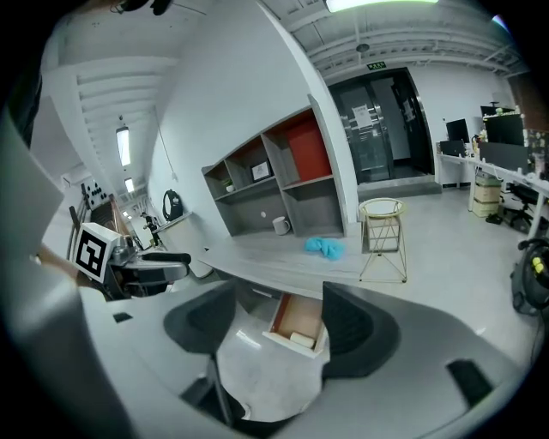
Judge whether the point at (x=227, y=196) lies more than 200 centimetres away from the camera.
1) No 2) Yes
1) No
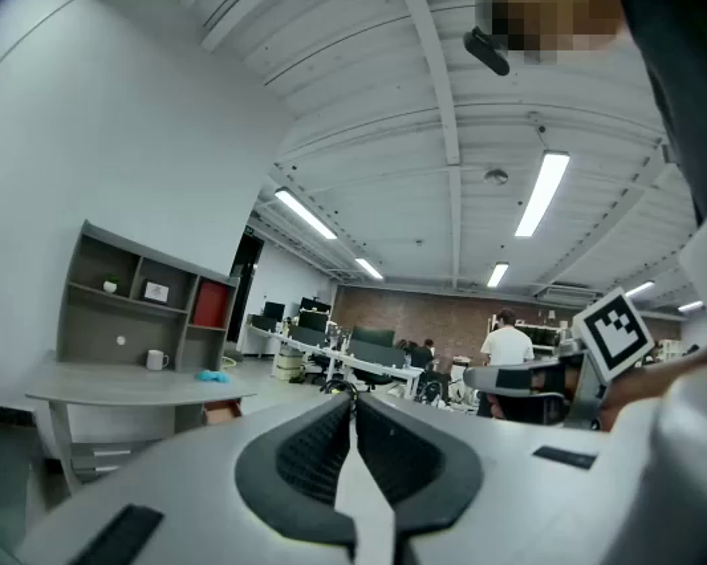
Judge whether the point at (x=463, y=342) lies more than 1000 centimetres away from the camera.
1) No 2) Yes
1) No
